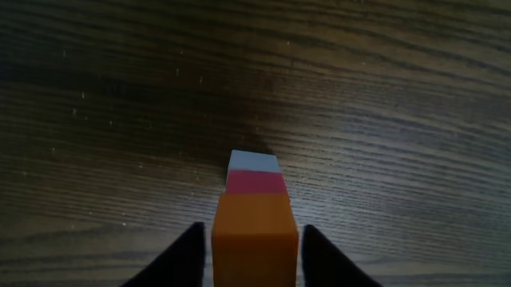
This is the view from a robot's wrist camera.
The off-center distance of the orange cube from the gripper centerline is 0.002 meters to the right.
